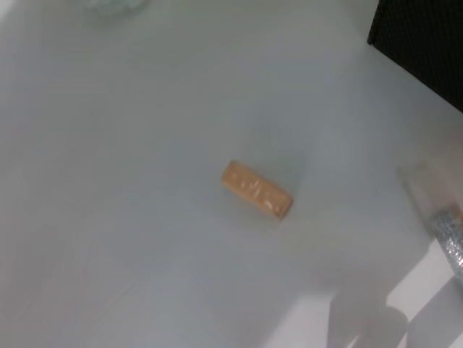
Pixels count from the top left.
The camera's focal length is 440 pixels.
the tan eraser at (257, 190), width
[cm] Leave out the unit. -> 1.2
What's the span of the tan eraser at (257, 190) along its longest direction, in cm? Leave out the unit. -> 3.3
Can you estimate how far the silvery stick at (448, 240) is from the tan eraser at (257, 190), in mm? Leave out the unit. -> 85
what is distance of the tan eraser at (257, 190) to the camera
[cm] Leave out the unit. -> 19.4
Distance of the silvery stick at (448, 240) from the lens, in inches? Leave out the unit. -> 7.5
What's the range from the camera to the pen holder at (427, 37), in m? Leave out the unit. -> 0.175
